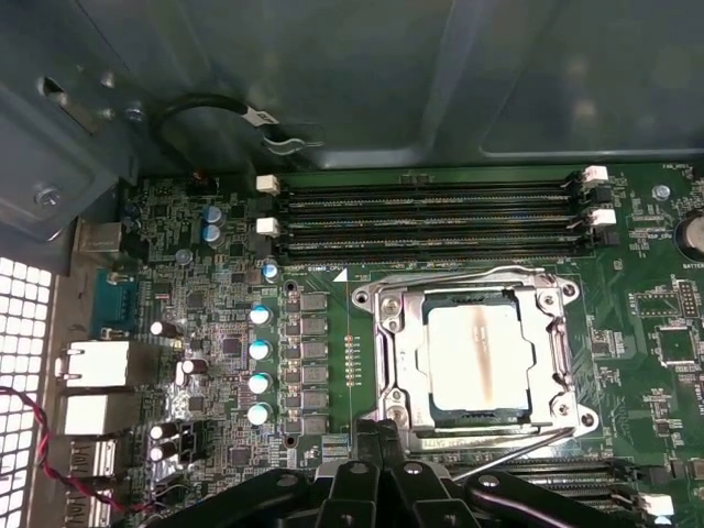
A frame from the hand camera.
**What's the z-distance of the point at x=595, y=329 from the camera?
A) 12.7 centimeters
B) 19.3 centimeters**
B) 19.3 centimeters

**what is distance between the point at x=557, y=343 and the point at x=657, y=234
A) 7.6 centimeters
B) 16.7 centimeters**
A) 7.6 centimeters

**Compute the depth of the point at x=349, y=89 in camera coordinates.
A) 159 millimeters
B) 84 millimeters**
A) 159 millimeters

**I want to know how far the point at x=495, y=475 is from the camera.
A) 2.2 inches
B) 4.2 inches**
B) 4.2 inches

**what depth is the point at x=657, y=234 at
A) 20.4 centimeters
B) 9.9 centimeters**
A) 20.4 centimeters

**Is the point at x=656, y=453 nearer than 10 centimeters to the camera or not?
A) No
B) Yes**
A) No

